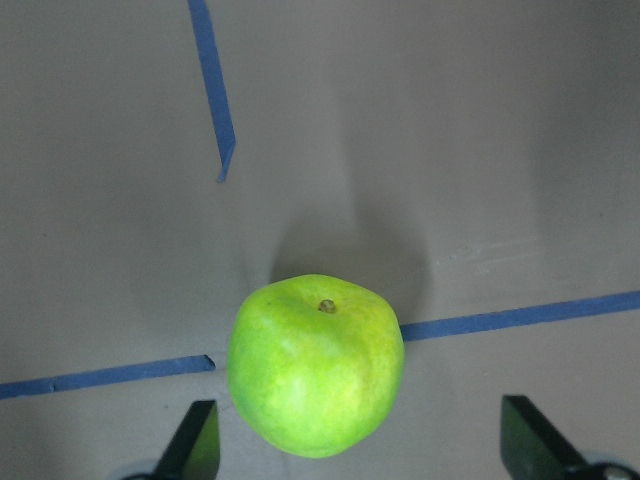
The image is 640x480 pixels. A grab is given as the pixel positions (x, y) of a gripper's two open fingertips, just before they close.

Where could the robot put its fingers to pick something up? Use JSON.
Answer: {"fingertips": [[224, 332], [403, 393]]}

